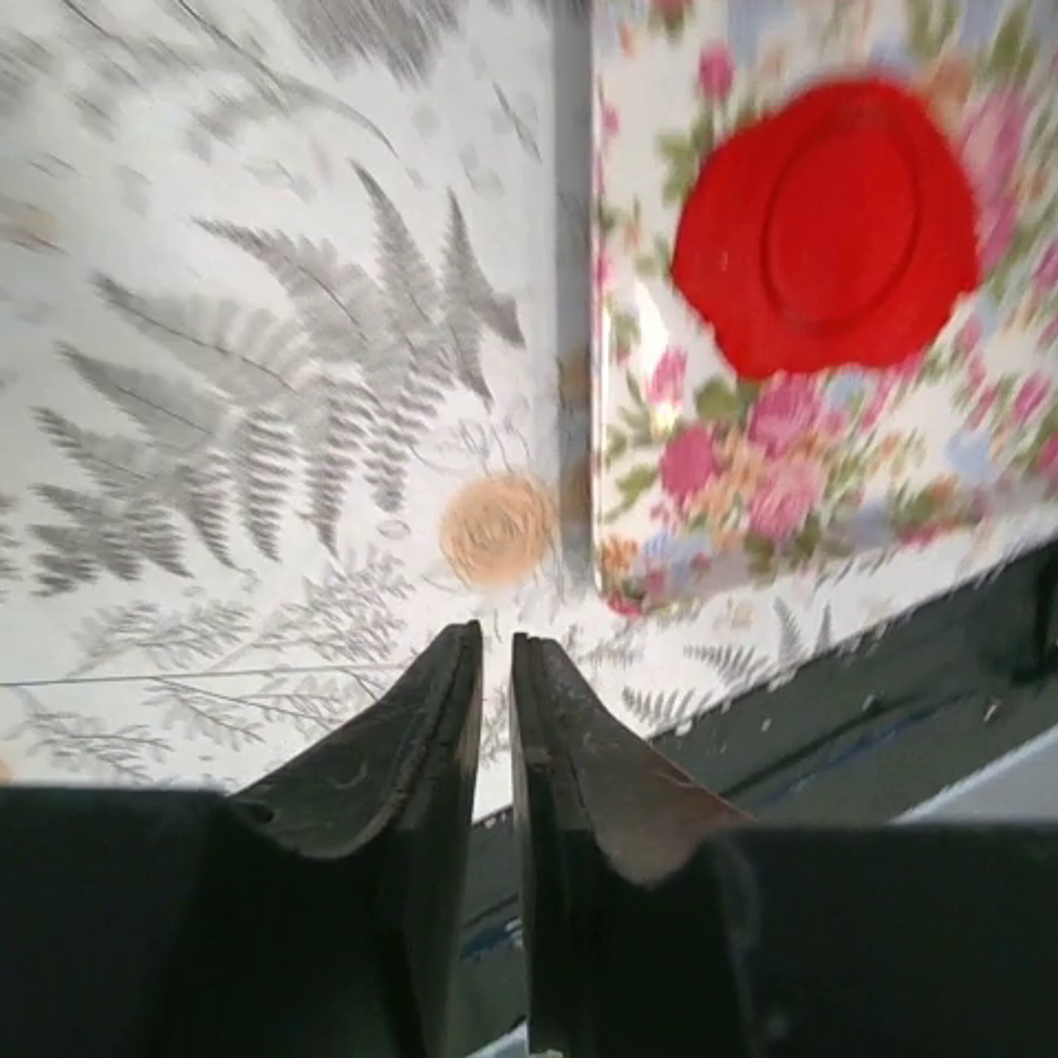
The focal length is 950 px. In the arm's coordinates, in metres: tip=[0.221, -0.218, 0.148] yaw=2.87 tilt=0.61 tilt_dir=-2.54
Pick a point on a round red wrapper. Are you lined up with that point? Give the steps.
Round red wrapper: at (825, 241)
Going straight down, the gripper lands at: (289, 418)
Error right in the image ≈ 0.176 m
Error up in the image ≈ 0.043 m
Image right, in the arm's axes = (cos(yaw), sin(yaw)) = (cos(2.87), sin(2.87)) = (-0.963, 0.268)
Image up, in the arm's axes = (-sin(yaw), cos(yaw)) = (-0.268, -0.963)
Move = error right × image right + error up × image up = 0.176 × (-0.963, 0.268) + 0.043 × (-0.268, -0.963) = (-0.181, 0.006) m
Goal = tip + move = (0.221, -0.218) + (-0.181, 0.006) = (0.040, -0.212) m
Length of the move = √((-0.181)² + 0.006²) = 0.181 m
Lined up (within 0.02 m)? 0.181 ≥ 0.02, so no
